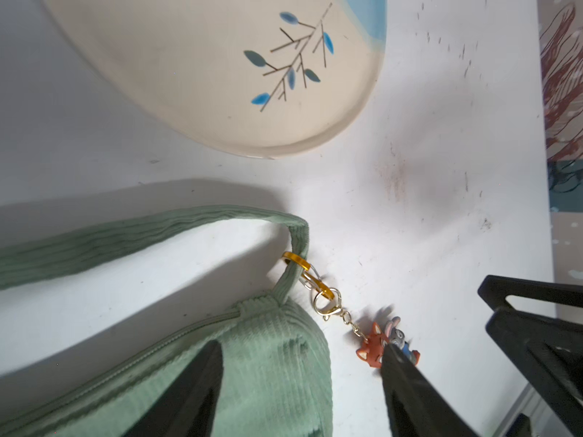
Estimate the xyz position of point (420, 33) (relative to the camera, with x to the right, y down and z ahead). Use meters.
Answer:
(0.121, -0.162, 0.220)

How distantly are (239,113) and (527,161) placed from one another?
413mm

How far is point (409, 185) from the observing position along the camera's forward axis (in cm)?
22.6

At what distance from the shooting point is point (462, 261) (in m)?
0.273

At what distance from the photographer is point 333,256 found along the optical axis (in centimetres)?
19.2

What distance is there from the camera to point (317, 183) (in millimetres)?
181

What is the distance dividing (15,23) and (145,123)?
2.25 inches

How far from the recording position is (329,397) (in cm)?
15.9

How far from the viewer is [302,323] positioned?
0.142m

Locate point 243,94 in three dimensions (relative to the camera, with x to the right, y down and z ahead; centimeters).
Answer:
(-2.8, -6.9, 14.6)

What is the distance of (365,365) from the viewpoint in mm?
215

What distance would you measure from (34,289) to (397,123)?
0.257m

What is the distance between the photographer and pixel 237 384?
0.134m

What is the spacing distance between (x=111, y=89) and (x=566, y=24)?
0.592 m

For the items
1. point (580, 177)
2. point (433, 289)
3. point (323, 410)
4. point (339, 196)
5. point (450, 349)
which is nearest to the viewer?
point (323, 410)

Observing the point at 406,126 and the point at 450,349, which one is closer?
the point at 406,126

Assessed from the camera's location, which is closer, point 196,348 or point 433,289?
point 196,348

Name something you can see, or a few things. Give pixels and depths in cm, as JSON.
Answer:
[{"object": "leaf sprig", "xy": [292, 78], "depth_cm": 15.8}, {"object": "fox-and-rabbit charm", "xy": [373, 346], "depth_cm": 19.6}, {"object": "strap", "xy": [117, 242], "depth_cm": 13.1}]
